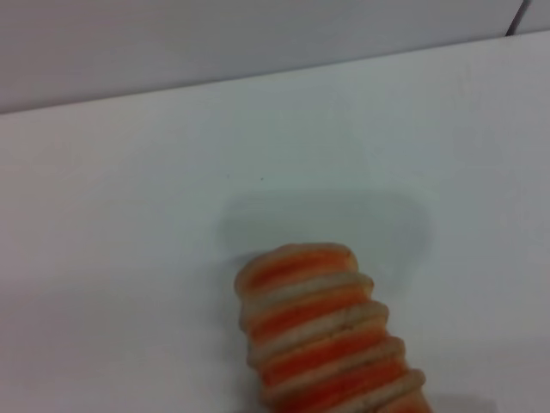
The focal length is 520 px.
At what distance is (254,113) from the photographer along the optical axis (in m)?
0.304

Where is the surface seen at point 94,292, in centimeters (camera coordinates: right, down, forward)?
(-8.8, 4.2, 26.3)

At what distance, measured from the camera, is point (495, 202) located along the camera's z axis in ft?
0.887

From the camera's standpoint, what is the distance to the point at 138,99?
0.313 m

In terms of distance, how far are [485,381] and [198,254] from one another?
0.146 m

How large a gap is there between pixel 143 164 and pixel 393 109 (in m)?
0.145

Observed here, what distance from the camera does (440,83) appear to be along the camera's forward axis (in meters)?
0.305

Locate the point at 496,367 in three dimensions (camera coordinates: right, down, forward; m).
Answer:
(0.100, 0.070, 0.234)

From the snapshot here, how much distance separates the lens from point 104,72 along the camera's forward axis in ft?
0.963

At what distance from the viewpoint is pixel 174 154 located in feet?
0.969

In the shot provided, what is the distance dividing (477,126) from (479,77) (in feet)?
0.113

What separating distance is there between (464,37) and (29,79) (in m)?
0.250

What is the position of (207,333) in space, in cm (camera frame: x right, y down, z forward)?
(-2.9, 6.0, 25.1)

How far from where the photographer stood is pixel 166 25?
267mm

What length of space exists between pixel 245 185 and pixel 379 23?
0.117 metres

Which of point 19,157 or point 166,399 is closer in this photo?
point 166,399

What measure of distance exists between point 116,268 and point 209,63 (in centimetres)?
12.5

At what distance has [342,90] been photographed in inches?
12.07

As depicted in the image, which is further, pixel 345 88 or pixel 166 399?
pixel 345 88

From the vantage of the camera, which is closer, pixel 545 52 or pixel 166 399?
pixel 166 399

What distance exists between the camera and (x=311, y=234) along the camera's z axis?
10.57 inches
